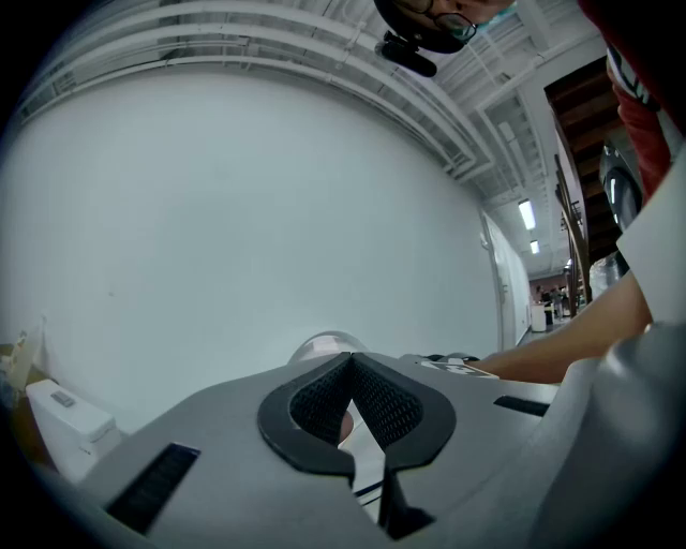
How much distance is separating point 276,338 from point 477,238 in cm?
198.3

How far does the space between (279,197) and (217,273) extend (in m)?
0.338

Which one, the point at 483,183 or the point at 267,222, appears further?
the point at 483,183

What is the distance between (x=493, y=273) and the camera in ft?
4.975

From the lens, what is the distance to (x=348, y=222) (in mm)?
657

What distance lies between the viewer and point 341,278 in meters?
0.582

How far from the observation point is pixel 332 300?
54.7 cm

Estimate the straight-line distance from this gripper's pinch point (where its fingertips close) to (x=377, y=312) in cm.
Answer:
53.6

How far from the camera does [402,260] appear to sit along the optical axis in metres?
0.759

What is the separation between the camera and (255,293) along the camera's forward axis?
1.447ft

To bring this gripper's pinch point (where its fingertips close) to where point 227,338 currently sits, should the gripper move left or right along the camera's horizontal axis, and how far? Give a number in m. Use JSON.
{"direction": "left", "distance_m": 0.338}

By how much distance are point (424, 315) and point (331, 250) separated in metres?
0.563

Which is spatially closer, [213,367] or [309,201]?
[213,367]

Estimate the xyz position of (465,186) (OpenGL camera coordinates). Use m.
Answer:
(1.592, 1.164, -1.717)

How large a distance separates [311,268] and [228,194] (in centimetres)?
39.3

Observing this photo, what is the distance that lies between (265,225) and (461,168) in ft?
6.732

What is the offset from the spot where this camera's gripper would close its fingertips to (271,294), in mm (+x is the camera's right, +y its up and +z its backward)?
(-231, -10, -352)

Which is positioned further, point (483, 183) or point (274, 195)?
point (483, 183)

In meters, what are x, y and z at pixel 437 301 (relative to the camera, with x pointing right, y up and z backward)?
(0.515, -0.160, -0.832)

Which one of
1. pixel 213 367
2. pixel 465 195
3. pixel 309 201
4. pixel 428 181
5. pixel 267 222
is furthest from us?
pixel 465 195

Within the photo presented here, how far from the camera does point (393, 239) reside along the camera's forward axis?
76.2cm

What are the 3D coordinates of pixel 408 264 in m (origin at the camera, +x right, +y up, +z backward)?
(0.313, 0.045, -0.774)

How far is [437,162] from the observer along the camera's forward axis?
55.42 inches

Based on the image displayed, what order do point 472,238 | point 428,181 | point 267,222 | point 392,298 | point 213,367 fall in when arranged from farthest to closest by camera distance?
point 472,238 → point 428,181 → point 392,298 → point 267,222 → point 213,367

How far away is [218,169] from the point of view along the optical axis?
1.473 ft

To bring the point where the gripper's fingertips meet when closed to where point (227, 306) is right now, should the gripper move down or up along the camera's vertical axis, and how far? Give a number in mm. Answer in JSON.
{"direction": "down", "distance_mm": 40}

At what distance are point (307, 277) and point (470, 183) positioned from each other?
8.441ft
